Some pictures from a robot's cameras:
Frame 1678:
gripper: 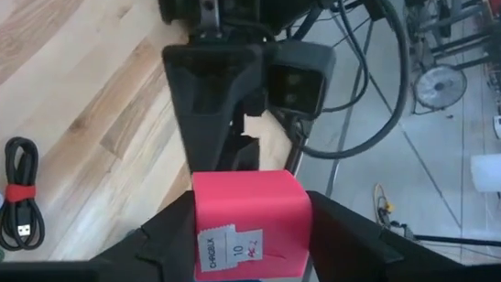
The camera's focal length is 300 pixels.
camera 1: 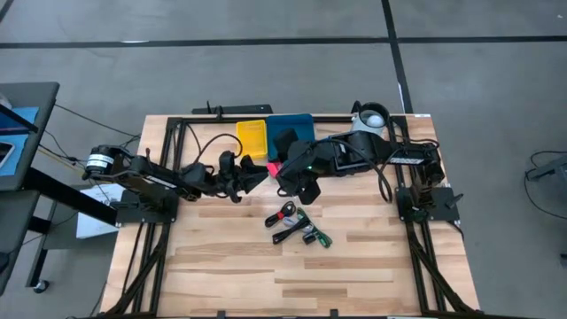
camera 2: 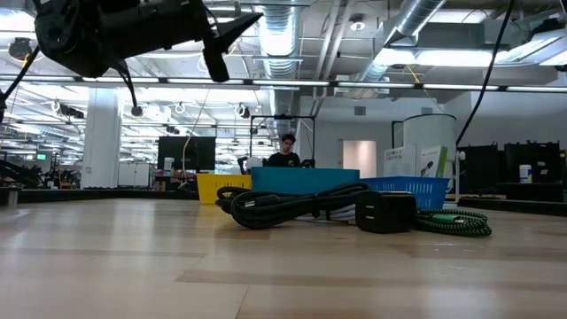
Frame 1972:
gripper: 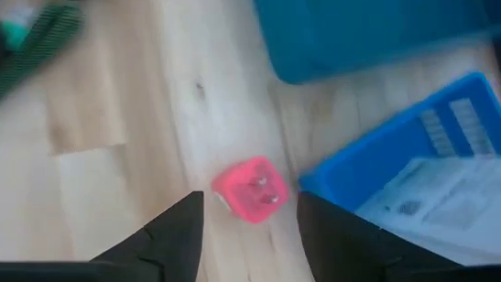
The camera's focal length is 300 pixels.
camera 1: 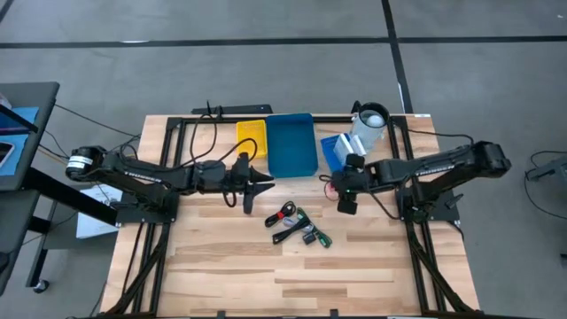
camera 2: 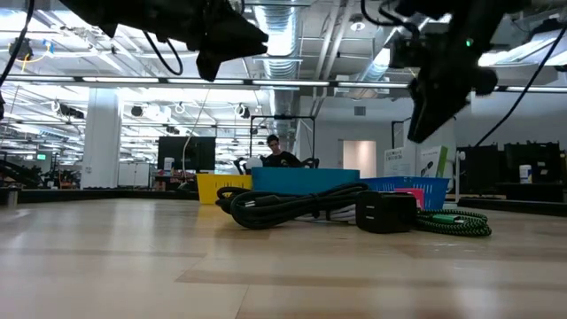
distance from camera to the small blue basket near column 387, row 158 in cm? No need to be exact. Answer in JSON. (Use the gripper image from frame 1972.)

{"value_cm": 25}

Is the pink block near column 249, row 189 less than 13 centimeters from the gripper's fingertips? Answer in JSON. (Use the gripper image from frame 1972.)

{"value": true}

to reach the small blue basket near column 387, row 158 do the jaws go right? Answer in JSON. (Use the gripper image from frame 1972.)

{"value": true}

